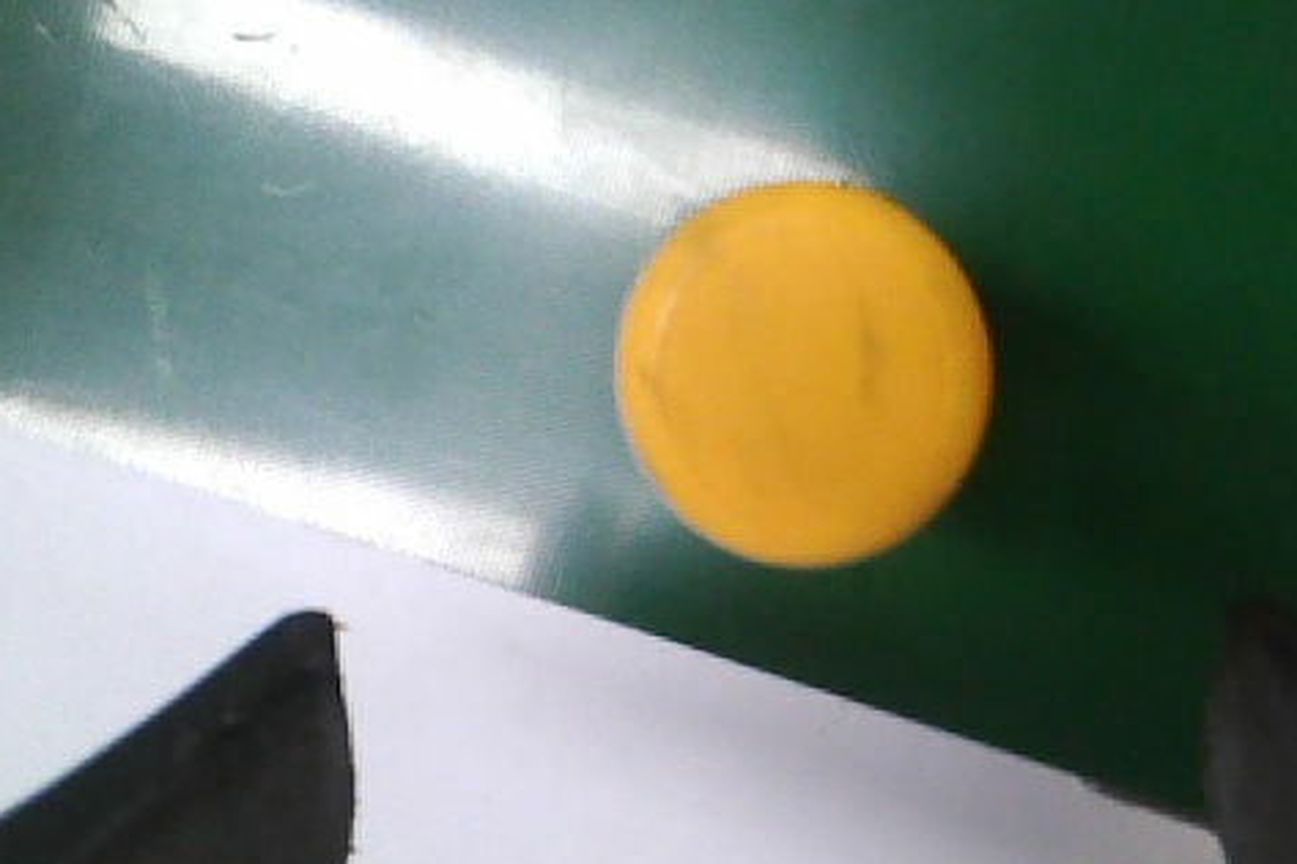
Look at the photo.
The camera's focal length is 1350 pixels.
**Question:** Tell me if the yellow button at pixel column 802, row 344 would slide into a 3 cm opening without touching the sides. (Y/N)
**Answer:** N

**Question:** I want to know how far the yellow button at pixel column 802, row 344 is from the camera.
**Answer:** About 145 mm

